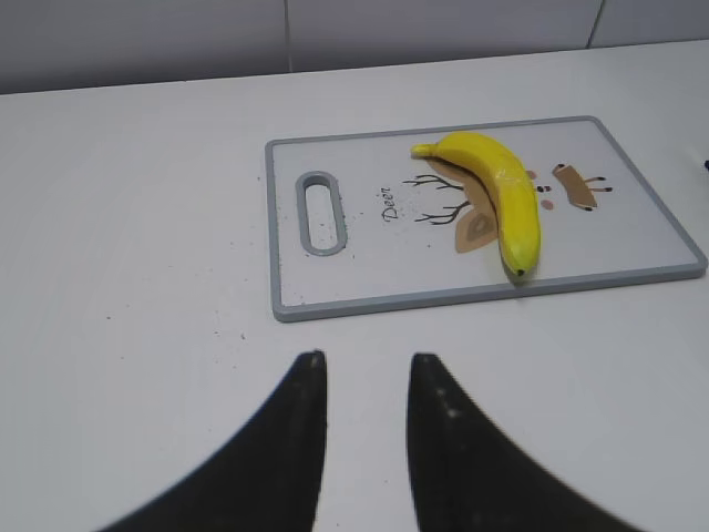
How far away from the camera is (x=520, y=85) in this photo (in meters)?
0.66

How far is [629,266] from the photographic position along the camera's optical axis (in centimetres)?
45.9

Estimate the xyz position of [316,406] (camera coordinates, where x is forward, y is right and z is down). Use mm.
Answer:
(98, -7, 28)

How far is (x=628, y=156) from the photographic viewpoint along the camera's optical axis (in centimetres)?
55.8

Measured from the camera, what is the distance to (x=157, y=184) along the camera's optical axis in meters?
0.52

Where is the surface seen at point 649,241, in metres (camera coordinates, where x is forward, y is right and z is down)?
(0.479, 0.257, -0.005)

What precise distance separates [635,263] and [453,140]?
0.642ft

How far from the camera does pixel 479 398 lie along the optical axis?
0.38 m

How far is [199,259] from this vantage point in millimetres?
461

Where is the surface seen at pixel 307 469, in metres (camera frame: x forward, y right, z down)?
(0.091, -0.008, 0.037)

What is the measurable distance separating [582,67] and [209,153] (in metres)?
0.47

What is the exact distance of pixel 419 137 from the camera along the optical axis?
22.51 inches

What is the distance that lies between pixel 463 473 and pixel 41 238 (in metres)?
0.49

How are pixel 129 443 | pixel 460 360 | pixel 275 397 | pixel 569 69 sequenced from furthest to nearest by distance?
pixel 569 69 → pixel 460 360 → pixel 129 443 → pixel 275 397

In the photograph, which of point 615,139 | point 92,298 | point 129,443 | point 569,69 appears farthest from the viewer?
point 569,69

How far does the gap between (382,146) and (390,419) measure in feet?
0.96

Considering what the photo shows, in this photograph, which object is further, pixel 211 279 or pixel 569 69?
pixel 569 69

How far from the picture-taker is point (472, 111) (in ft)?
2.02

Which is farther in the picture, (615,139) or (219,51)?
(219,51)

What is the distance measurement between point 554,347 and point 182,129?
42.7cm

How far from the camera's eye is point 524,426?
1.205 feet

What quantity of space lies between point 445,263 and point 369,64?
368mm
